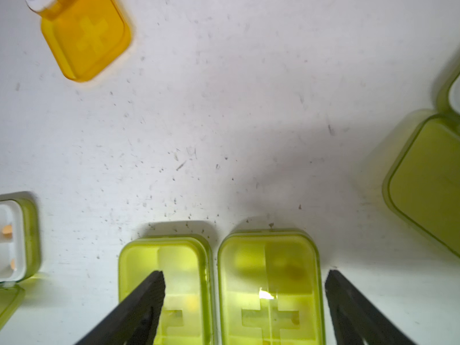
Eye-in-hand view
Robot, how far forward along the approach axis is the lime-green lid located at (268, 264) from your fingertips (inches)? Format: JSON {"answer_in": 1.1}
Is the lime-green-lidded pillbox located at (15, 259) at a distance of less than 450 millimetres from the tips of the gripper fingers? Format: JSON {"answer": true}
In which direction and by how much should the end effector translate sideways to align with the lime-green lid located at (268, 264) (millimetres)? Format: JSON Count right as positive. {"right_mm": 15}
